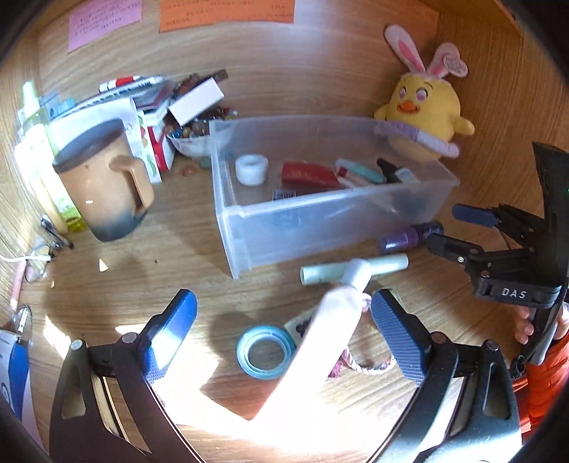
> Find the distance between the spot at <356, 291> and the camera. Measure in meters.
0.147 m.
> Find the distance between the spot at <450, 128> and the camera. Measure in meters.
0.257 m.
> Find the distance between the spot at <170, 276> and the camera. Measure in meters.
0.177 m.
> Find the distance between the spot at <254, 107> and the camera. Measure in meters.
0.332 m.
